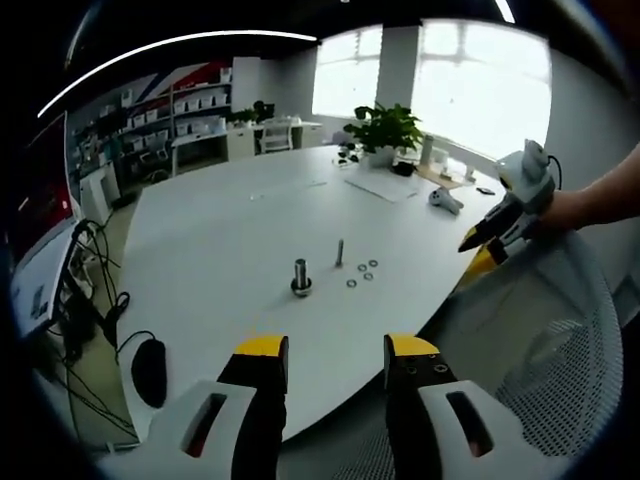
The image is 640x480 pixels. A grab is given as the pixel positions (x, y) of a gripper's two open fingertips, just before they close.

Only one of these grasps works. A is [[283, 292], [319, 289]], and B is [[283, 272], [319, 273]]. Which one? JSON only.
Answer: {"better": "B", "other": "misses"}

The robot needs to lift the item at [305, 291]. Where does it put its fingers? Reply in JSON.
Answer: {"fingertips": [[283, 279], [318, 273]]}

